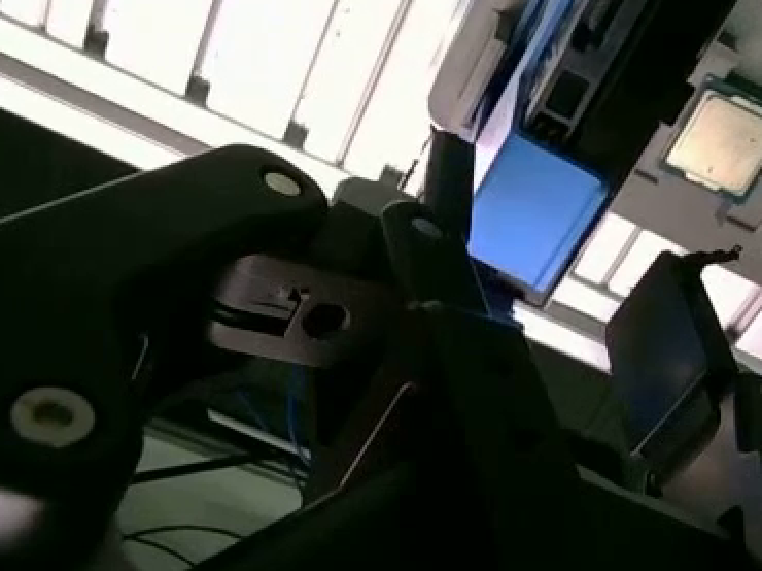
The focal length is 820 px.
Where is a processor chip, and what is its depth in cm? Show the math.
Position in the image: (730, 137)
Edges: (703, 184), (749, 101)
Size in pixels = sqrt((749 - 703)^2 + (184 - 101)^2) = 95 px
Physical size ≈ 3.2 cm
Depth = focal length * physical size / size in pixels = 820 * 3.2 / 95 = 27.6 cm
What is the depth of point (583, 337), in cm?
35.3
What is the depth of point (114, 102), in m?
0.312
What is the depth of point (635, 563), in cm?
8.1
